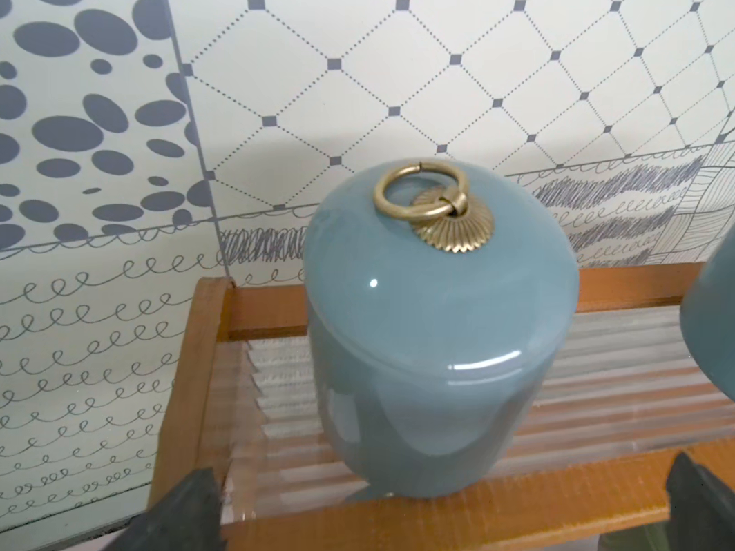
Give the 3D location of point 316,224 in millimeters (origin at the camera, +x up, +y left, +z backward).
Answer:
(13, 12, -127)

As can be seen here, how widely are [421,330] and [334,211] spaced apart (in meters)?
0.04

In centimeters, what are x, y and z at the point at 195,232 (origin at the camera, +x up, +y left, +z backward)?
(2.5, 9.5, -28.6)

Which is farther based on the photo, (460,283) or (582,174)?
(582,174)

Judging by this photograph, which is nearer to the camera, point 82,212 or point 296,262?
point 82,212

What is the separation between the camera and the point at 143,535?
3.40 inches

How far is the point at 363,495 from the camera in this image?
6.36 inches

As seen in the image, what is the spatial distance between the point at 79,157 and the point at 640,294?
27.4cm

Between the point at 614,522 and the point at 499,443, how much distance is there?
0.05 m

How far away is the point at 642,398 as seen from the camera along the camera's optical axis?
0.18 meters

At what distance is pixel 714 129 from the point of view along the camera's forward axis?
0.35 meters

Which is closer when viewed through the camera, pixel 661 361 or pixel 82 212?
pixel 661 361

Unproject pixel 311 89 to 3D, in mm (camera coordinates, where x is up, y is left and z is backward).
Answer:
(90, 27, -240)

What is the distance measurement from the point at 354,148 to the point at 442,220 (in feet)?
0.56

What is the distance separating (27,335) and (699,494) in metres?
0.34

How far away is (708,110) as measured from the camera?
33.4 cm

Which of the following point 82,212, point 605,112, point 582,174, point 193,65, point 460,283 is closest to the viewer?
point 460,283

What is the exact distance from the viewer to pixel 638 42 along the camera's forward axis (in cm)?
26.9

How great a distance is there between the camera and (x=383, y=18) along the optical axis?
222 millimetres

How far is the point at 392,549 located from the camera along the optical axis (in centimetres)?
14.9

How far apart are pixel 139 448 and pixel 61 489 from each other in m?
0.06

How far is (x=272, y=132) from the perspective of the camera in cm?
25.3

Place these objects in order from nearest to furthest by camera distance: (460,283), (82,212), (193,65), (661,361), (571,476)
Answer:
(460,283) → (571,476) → (661,361) → (193,65) → (82,212)
